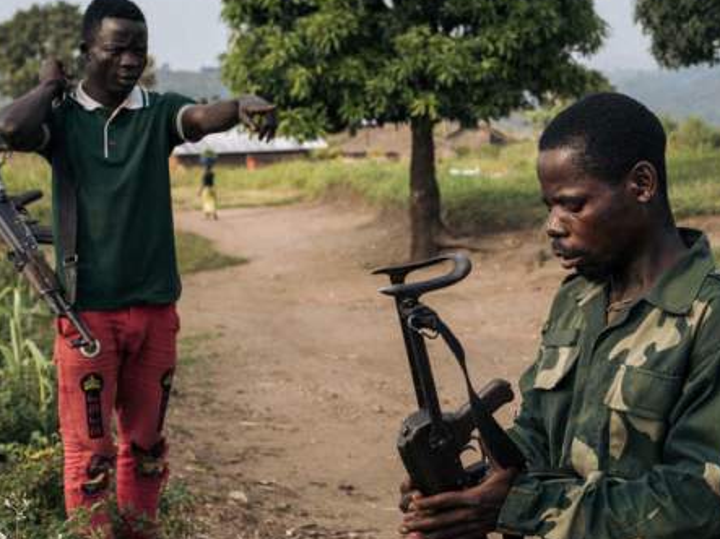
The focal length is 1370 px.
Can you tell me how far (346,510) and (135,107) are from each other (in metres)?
2.93

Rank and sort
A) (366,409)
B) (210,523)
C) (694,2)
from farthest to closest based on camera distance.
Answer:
(694,2), (366,409), (210,523)

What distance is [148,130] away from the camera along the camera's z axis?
15.3 feet

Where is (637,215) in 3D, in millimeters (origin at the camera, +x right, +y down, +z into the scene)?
(497, -97, 2421)

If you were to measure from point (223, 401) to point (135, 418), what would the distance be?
4.79 metres

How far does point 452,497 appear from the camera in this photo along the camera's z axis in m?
2.36

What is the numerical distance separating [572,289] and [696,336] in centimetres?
42

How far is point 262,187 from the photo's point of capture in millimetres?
33203

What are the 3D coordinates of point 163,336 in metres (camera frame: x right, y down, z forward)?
(-0.66, 0.23, 4.66)

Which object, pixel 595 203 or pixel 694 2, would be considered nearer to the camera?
pixel 595 203

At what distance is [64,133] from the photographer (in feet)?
15.1

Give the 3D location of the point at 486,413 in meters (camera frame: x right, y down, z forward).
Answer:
(0.22, 0.25, 2.41)

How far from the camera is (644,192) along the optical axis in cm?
242

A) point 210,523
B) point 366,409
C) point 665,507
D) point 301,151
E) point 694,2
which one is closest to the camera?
point 665,507

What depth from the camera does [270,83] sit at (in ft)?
54.1

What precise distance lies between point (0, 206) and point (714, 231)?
12542mm

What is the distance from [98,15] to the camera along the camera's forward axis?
462cm

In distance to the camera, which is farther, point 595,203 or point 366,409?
point 366,409

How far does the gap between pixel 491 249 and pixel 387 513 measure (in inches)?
440

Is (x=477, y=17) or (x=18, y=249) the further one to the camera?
(x=477, y=17)

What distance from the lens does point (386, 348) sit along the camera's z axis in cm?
1194

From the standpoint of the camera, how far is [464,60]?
15.9 m

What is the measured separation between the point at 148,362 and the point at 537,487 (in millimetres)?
2472
